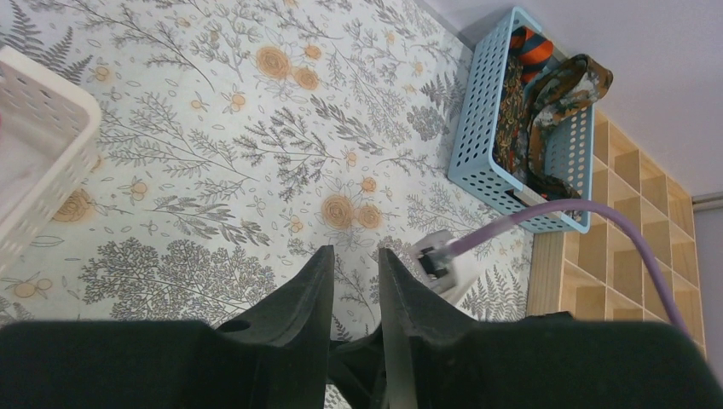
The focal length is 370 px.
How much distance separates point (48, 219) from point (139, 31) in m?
0.190

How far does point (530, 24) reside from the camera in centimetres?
55.5

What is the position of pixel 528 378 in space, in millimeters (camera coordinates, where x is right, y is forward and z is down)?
(14, 31, 14)

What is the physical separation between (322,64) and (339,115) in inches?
2.62

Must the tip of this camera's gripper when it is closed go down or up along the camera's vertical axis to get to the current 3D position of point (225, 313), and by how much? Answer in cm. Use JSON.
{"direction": "down", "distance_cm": 7.6}

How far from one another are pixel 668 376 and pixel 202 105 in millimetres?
392

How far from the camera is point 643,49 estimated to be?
0.553m

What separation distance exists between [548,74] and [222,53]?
0.516m

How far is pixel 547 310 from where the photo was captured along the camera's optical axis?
504mm

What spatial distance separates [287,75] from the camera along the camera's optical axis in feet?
1.357

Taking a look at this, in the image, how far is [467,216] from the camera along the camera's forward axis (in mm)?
510

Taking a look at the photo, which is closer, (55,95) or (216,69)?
(55,95)

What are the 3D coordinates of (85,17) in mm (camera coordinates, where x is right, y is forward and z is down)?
(-246, 322, -170)

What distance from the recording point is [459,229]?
497 millimetres

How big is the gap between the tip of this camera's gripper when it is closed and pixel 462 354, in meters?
0.109

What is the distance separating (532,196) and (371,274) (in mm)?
226

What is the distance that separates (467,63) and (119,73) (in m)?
0.479

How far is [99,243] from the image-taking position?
29.2 cm

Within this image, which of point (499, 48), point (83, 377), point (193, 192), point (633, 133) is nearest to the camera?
point (83, 377)

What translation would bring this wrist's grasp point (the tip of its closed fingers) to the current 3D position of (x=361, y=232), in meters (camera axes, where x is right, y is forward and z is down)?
(0.001, 0.269, 0.008)

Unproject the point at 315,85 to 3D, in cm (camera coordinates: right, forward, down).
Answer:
(-5.6, 43.0, -14.4)

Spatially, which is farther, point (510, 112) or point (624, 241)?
point (624, 241)

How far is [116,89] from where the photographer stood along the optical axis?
322 mm

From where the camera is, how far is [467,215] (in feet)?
1.675

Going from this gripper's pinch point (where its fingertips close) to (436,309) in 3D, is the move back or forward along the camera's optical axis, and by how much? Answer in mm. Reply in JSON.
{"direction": "back", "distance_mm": 64}

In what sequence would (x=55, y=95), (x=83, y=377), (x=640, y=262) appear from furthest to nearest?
1. (x=640, y=262)
2. (x=55, y=95)
3. (x=83, y=377)

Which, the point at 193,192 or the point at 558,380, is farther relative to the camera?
the point at 193,192
